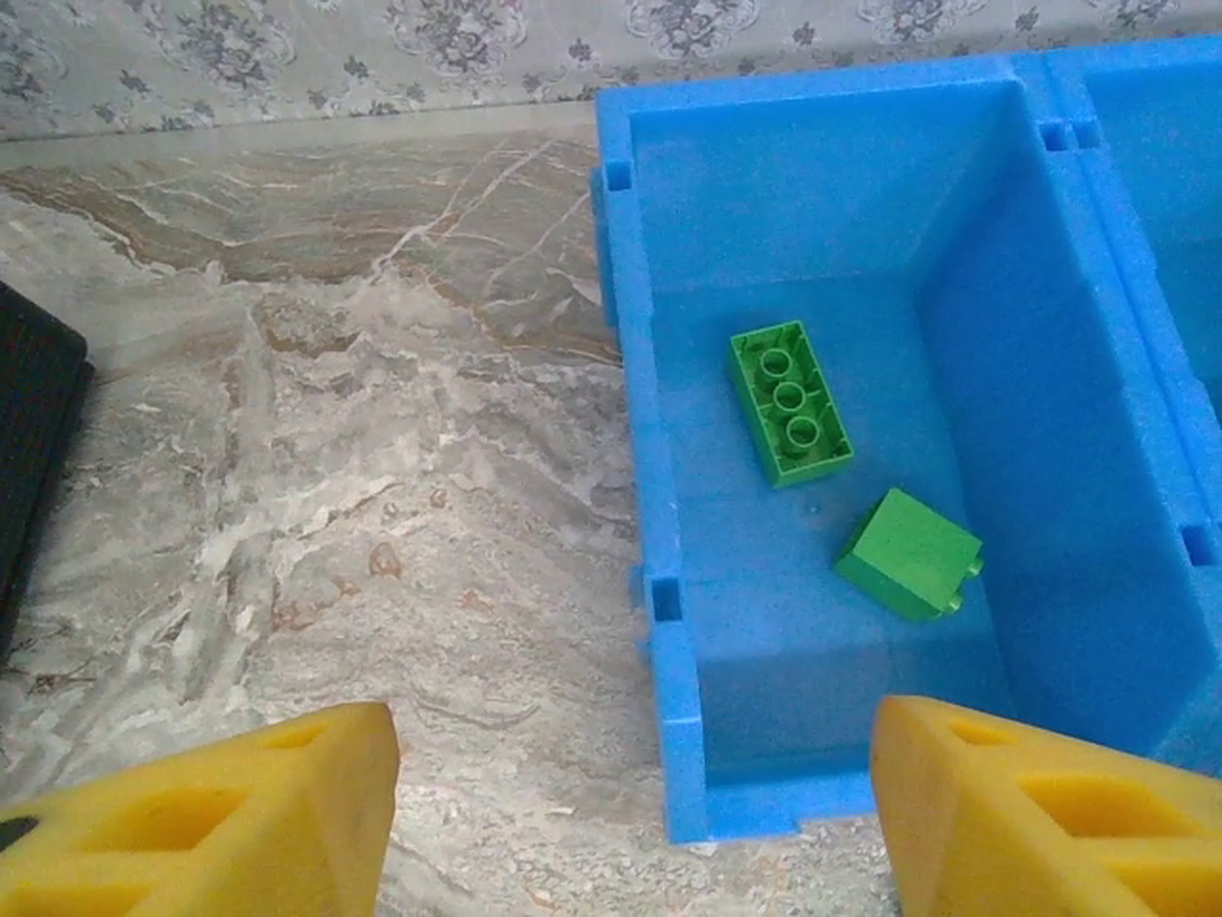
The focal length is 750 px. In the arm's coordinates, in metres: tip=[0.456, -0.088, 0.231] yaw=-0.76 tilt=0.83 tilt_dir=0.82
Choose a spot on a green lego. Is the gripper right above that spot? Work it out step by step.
Green lego: at (783, 390)
Spot straight below the gripper: (637, 754)
Gap right in the picture: about 0.062 m
Gap up in the picture: about 0.141 m
Picture right, in the arm's axes = (cos(yaw), sin(yaw)) = (cos(-0.76), sin(-0.76)) = (0.725, -0.689)
Picture up, in the arm's axes = (-sin(yaw), cos(yaw)) = (0.689, 0.725)
Move = gap right * picture right + gap up * picture up = 0.062 * (0.725, -0.689) + 0.141 * (0.689, 0.725) = (0.142, 0.060) m
Target = tip + move = (0.456, -0.088) + (0.142, 0.060) = (0.598, -0.028) m
Length of the move = sqrt(0.142^2 + 0.060^2) = 0.154 m
Lined up (within 0.02 m)? 0.154 >= 0.02, so no
